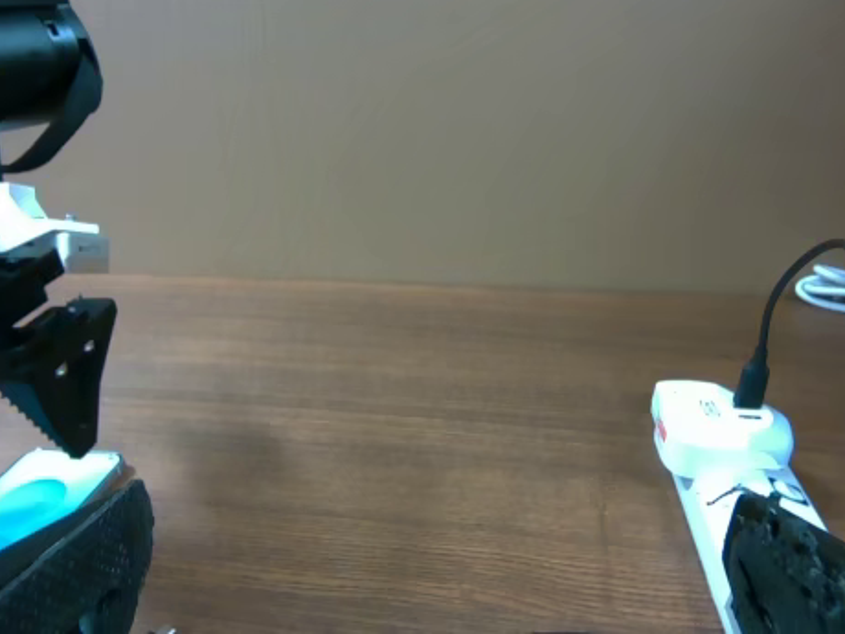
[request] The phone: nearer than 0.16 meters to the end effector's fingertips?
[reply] Nope.
